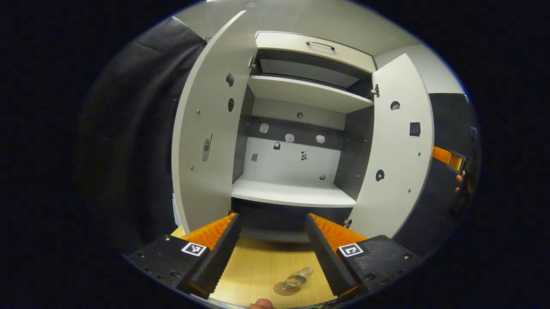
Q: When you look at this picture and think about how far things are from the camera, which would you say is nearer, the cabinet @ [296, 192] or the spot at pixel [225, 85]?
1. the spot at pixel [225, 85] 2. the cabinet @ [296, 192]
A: 1
